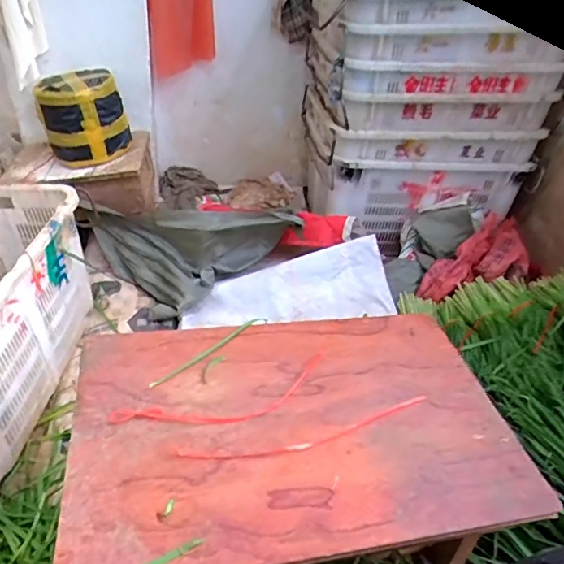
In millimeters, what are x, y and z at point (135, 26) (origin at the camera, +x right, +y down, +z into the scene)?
(-478, -833, 1630)

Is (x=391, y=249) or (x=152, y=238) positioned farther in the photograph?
(x=391, y=249)

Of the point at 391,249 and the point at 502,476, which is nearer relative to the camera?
the point at 502,476

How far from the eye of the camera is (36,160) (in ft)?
5.248

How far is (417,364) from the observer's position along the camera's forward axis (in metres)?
0.831

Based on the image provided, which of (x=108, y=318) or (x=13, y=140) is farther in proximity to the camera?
(x=13, y=140)

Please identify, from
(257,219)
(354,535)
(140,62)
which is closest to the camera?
(354,535)

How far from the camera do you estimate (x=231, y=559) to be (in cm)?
54.2

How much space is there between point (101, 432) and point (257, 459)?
0.670 ft

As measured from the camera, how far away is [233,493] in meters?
0.604

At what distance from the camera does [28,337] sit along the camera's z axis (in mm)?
1040

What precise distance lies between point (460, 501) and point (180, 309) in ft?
3.034

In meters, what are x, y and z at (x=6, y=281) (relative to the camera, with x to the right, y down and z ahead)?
(-0.518, -0.001, 0.940)

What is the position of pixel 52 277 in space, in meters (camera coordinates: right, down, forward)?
(-0.521, -0.010, 1.134)

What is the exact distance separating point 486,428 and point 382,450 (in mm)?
166

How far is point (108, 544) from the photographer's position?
21.25 inches

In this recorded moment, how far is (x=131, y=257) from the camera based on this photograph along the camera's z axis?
1.524 metres

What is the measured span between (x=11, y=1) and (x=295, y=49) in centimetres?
96.7

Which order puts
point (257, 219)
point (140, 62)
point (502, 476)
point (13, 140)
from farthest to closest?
point (13, 140) > point (140, 62) > point (257, 219) > point (502, 476)

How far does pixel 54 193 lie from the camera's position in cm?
126.8

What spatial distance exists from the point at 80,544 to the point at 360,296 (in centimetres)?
107.8

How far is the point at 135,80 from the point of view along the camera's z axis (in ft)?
5.736

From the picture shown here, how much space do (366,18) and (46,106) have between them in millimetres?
963
